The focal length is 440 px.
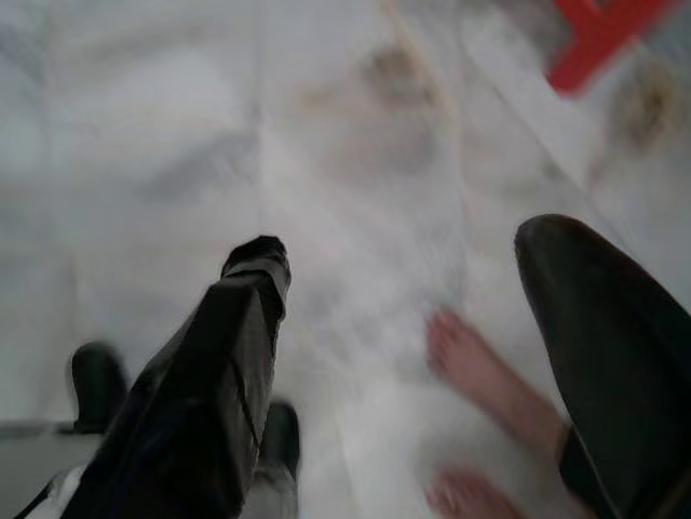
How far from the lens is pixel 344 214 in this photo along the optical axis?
0.67m

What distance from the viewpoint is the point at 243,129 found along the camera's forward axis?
0.66 m

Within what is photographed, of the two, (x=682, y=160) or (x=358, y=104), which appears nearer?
(x=358, y=104)

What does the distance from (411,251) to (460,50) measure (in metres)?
0.34

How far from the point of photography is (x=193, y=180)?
2.151 ft

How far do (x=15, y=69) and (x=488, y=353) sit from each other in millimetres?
821

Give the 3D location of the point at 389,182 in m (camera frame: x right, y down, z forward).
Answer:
(0.068, -0.111, 0.685)

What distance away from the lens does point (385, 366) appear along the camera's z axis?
2.173 ft

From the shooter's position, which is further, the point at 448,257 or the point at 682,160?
the point at 682,160

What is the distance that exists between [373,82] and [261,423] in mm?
681

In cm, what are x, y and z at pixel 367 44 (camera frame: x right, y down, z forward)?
(3.5, -32.9, 68.7)

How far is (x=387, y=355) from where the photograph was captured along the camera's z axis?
2.173 feet

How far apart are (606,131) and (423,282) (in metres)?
0.45

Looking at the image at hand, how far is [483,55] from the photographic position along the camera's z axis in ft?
2.34

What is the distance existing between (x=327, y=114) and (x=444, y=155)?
197mm

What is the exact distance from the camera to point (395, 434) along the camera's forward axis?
653mm

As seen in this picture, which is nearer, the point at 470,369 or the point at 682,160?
the point at 470,369

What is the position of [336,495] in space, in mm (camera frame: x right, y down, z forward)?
(-14, 356, 636)

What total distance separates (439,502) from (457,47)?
2.259 ft

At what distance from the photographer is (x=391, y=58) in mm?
692

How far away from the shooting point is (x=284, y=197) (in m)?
0.67
